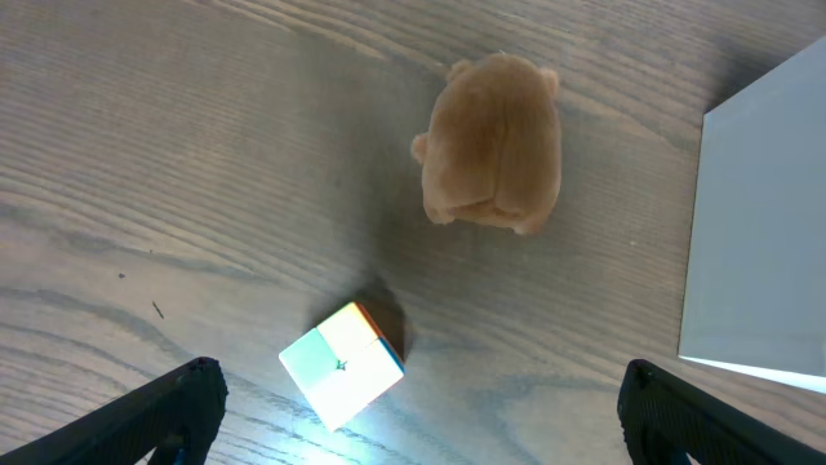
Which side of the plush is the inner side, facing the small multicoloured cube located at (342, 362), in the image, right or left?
left
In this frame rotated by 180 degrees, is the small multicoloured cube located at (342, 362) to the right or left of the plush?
right
